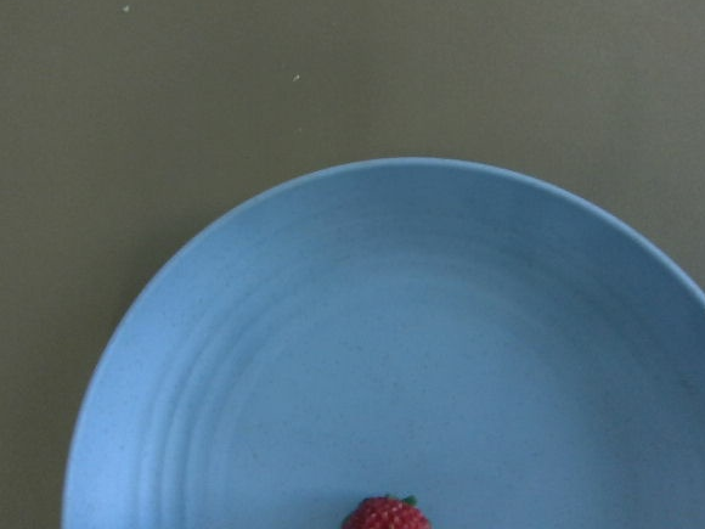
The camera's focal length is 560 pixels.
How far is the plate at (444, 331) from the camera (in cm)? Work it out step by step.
Real span ~ 11.4 cm
Opposite edges: (410, 158), (410, 493)
Span in the image = 493 - 158 = 335 px
Depth = focal length * real span / span in the image = 560 * 11.4 / 335 = 19.1 cm
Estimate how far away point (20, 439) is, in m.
0.22
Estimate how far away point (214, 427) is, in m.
0.20
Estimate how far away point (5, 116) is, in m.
0.25
